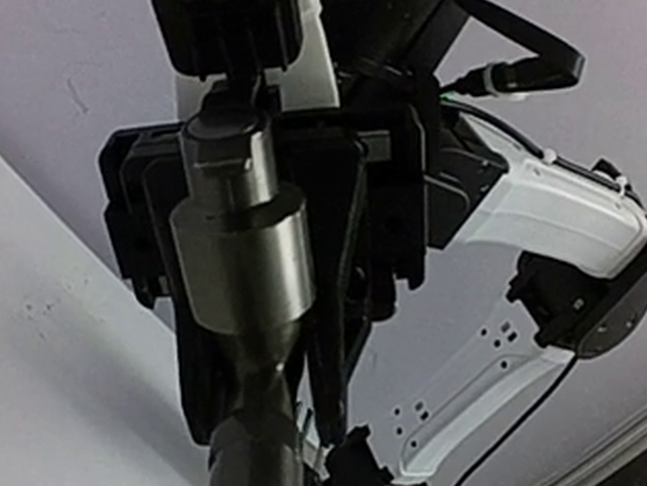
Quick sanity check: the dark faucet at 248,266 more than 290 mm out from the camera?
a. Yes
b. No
b.

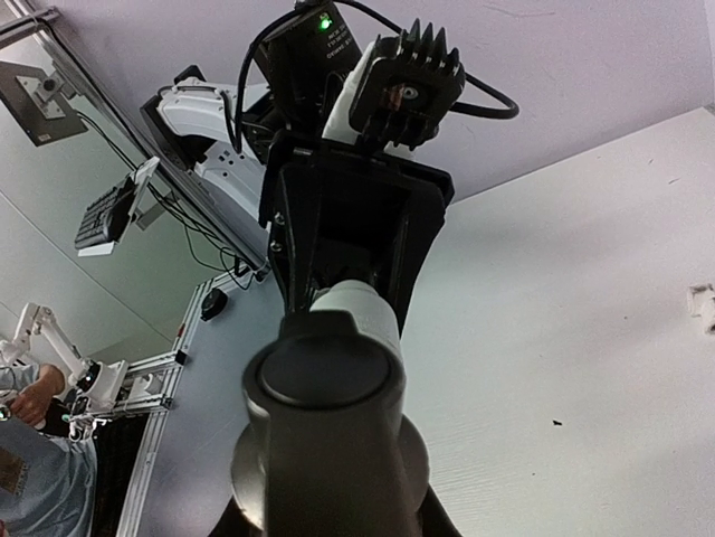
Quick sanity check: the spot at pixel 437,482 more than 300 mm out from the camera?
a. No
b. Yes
b.

